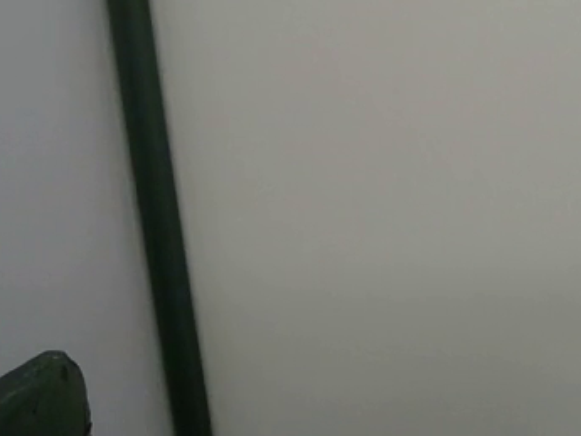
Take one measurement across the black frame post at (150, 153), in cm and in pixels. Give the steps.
Physical size ~ 3.4 cm
Edge pixels: (130, 157), (170, 151)
Size in the image = sqrt((170 - 130)**2 + (157 - 151)**2) = 40 px
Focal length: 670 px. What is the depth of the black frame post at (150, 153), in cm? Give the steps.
Depth = focal length * physical size / size in the image = 670 * 3.4 / 40 = 57.0 cm
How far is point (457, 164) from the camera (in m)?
0.55
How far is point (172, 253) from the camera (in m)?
0.59
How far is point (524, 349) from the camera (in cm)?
57.2
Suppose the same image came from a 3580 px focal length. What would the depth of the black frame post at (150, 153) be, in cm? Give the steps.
Depth = focal length * physical size / size in the image = 3580 * 3.4 / 40 = 304.3 cm
